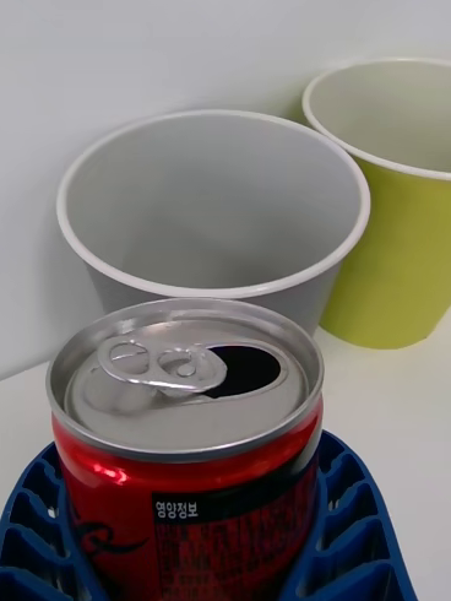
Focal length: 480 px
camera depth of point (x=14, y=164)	34.6 cm
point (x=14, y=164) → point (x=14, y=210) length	3.9 cm
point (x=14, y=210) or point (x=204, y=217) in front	point (x=14, y=210)
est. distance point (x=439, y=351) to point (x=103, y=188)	37.8 cm
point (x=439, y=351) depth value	51.6 cm
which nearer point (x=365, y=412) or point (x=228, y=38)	point (x=228, y=38)
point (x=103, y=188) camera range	36.9 cm
